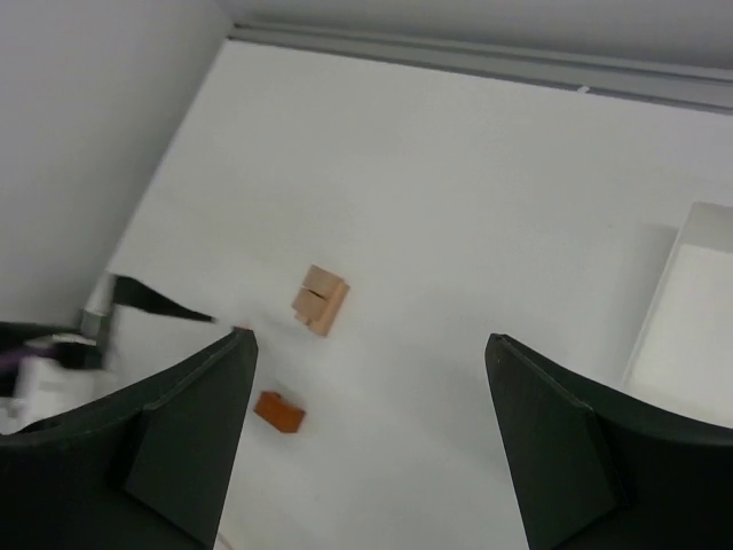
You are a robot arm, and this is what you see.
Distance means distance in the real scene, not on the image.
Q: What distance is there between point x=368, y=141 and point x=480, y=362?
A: Looks like 0.351 m.
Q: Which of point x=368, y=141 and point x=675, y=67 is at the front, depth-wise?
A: I'd say point x=675, y=67.
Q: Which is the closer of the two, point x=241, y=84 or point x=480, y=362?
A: I'd say point x=480, y=362.
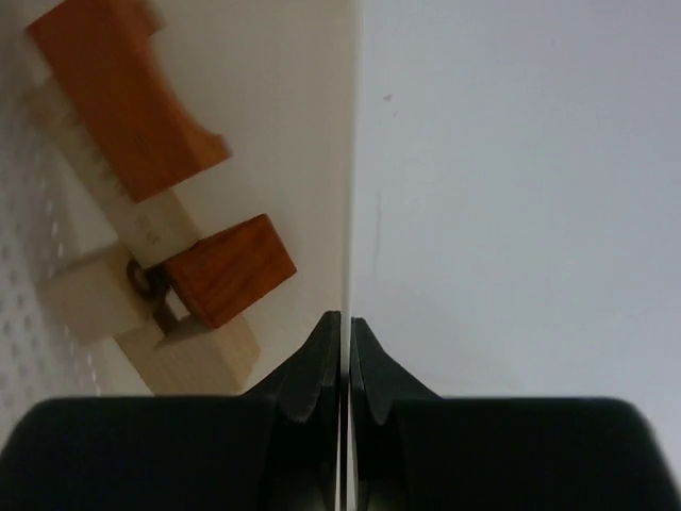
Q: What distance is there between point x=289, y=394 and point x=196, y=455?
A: Looks like 0.047 m.
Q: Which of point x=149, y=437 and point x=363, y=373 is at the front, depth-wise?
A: I'd say point x=149, y=437.
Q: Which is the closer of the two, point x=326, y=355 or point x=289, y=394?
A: I'd say point x=289, y=394.
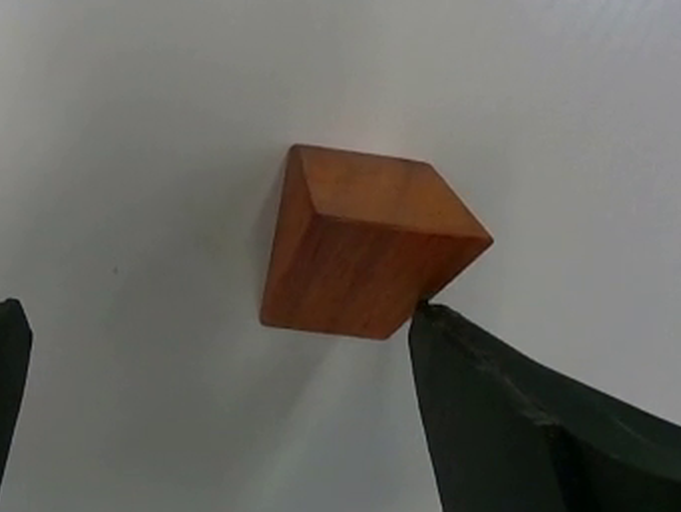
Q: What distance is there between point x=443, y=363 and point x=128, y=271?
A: Looks like 0.070 m.
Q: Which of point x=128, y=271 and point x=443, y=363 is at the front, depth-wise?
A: I'd say point x=443, y=363.
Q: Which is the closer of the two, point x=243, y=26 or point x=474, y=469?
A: I'd say point x=474, y=469.
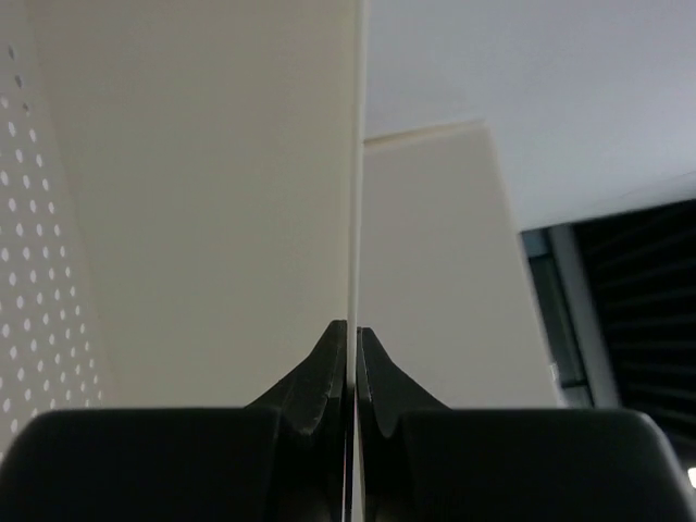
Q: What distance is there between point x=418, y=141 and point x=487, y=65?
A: Looks like 0.169 m.
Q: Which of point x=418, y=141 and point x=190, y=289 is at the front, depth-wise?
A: I'd say point x=190, y=289.
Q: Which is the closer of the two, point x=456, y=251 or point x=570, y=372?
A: I'd say point x=456, y=251.
